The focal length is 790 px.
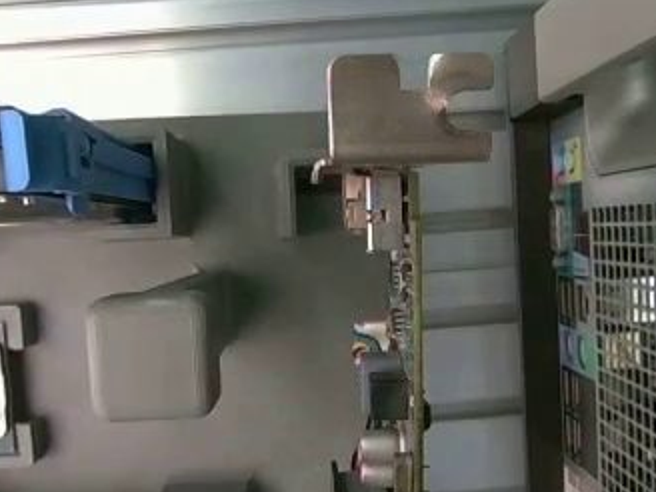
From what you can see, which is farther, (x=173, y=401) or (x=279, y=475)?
(x=279, y=475)

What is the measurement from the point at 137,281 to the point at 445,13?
165 millimetres

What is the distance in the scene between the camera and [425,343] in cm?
32.8

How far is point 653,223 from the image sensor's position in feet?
0.733

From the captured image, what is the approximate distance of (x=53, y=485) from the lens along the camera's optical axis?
32.1 centimetres

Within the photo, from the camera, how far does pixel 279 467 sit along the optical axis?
32.3 centimetres

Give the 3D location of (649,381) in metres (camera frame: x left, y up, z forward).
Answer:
(-0.095, -0.040, 0.229)

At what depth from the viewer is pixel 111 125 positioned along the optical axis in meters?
0.323

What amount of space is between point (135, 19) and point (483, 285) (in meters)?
0.178

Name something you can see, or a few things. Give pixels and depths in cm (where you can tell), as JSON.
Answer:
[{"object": "gpu", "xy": [399, 349]}, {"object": "holder tray", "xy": [233, 429], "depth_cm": 32.2}]

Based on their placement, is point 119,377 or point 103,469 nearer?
point 119,377

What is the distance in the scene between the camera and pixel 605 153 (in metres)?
0.258

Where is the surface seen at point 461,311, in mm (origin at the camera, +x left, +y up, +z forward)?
(-56, -28, 328)

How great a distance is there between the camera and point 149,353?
179mm

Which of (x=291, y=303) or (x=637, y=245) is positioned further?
(x=291, y=303)

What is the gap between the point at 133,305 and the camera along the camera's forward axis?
0.590 feet

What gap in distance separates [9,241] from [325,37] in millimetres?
151

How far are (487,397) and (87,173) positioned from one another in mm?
200
